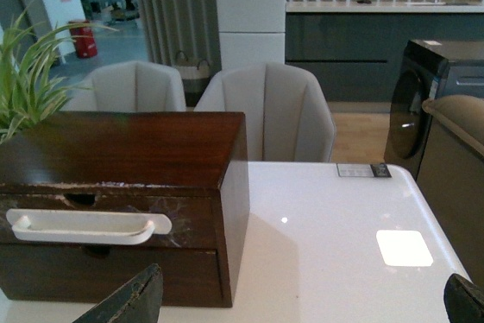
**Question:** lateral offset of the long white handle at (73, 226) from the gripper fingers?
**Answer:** 0.26 m left.

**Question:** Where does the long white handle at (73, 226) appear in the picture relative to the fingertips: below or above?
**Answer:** Above.

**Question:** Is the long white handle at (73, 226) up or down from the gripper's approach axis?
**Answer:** Down.

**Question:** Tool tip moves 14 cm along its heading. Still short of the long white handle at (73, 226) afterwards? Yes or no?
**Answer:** yes

